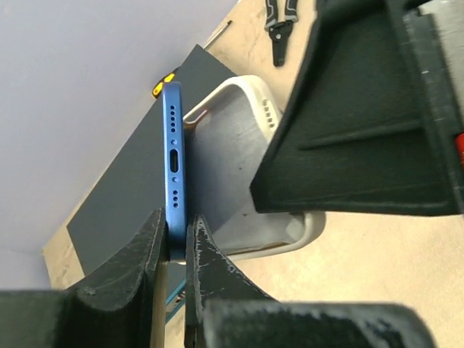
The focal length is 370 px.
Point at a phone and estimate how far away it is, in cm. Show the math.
Location: (174, 181)
Endpoints: (172, 82), (177, 259)
Apparent size = √((177 − 172)² + (259 − 82)²) = 177 px
Actual size ≈ 6.6 cm
Distance from the camera = focal length × actual size ÷ apparent size = 370 × 6.6 ÷ 177 = 13.8 cm
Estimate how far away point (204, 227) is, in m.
0.122
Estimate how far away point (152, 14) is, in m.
0.615
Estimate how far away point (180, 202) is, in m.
0.127
